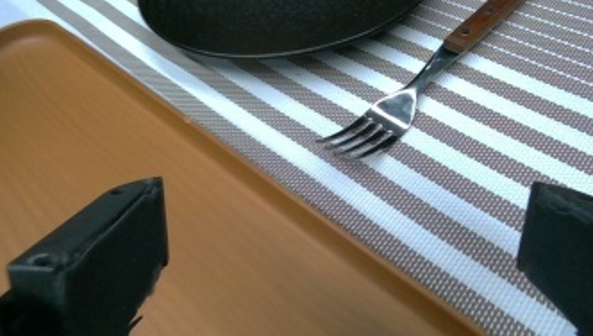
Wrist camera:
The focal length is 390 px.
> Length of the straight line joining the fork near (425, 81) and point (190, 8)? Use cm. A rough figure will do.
16
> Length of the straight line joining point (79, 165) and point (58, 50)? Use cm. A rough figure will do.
11
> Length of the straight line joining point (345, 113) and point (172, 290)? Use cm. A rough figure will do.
12
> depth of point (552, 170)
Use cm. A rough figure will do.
18
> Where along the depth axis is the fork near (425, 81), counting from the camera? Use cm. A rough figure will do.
21
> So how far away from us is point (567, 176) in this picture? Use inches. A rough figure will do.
7
